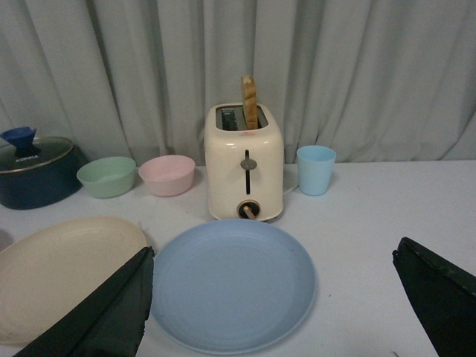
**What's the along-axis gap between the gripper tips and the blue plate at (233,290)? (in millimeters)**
Approx. 196 millimeters

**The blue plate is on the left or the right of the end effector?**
Left

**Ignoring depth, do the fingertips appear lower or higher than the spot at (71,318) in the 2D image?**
Higher

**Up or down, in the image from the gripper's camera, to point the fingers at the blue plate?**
Down

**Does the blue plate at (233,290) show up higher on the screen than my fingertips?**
No

